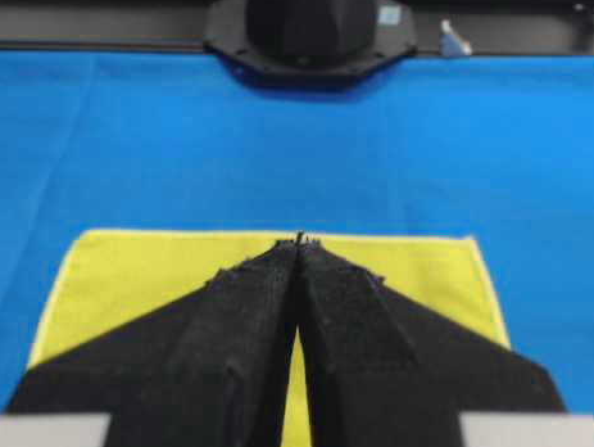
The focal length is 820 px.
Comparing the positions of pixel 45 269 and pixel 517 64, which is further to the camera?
pixel 517 64

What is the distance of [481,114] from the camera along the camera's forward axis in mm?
687

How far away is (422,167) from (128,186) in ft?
0.736

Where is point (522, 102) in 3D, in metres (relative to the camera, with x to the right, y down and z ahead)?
(0.194, -0.104, 0.704)

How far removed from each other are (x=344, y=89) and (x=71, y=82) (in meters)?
0.240

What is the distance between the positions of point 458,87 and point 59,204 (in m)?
0.353

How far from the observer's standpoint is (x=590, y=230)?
0.570 meters

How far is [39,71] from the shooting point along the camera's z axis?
2.402 feet

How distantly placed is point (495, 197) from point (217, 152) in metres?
0.217

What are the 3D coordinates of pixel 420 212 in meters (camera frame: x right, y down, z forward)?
(0.089, -0.008, 0.589)

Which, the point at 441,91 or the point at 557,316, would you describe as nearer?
the point at 557,316

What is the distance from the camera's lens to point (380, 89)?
2.338 ft

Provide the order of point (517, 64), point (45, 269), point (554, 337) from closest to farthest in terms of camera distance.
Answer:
point (554, 337) → point (45, 269) → point (517, 64)

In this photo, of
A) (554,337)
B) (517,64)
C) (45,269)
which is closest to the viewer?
(554,337)

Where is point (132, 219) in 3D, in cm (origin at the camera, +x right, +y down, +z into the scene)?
(-11.7, -0.3, 58.3)

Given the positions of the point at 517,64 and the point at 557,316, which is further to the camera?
the point at 517,64

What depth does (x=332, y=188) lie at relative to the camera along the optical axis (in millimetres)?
611

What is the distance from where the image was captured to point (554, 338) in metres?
0.115

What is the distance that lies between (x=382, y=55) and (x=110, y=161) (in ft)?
0.852

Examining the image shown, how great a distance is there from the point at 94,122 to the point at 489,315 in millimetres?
579

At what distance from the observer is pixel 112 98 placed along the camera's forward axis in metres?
0.703

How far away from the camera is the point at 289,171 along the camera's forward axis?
62.7 centimetres

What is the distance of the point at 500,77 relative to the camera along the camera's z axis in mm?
730
